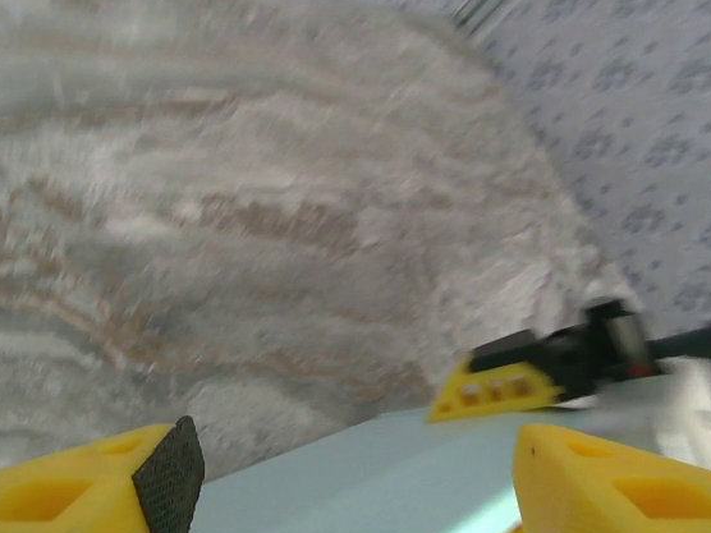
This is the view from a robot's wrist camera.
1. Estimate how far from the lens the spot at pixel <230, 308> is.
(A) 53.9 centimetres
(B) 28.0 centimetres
(B) 28.0 centimetres
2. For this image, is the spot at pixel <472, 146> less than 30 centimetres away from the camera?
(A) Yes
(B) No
(B) No
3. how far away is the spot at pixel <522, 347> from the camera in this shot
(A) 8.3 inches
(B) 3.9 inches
(A) 8.3 inches
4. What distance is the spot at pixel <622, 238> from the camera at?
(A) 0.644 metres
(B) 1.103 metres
(A) 0.644 metres
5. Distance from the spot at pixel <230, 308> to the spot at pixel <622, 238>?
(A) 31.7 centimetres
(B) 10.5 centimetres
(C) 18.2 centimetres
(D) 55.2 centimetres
(D) 55.2 centimetres
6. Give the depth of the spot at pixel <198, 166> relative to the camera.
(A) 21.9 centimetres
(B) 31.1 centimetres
(B) 31.1 centimetres
